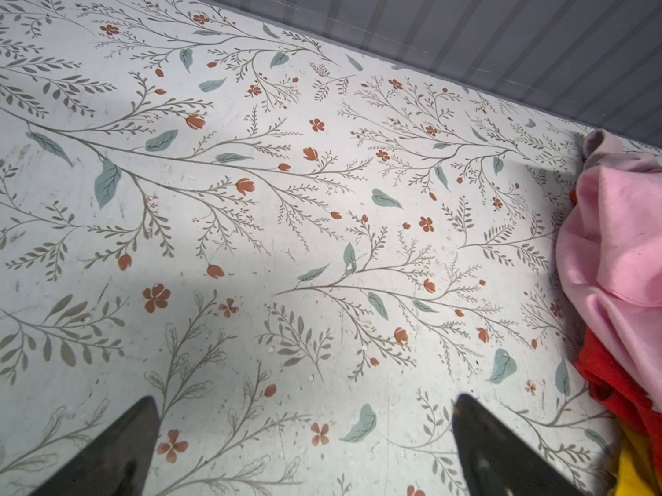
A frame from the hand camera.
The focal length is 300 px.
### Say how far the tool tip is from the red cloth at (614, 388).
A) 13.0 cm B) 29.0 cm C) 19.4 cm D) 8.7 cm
B

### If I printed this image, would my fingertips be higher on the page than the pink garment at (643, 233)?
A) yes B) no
B

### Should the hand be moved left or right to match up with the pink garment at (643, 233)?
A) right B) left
A

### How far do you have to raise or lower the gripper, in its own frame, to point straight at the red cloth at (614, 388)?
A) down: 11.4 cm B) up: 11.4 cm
A

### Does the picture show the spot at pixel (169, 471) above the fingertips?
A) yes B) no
B

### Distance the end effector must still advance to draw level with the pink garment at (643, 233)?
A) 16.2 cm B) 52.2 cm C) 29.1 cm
A

